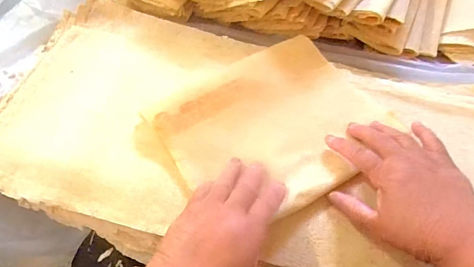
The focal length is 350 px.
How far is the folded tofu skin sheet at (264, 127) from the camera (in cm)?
41.5
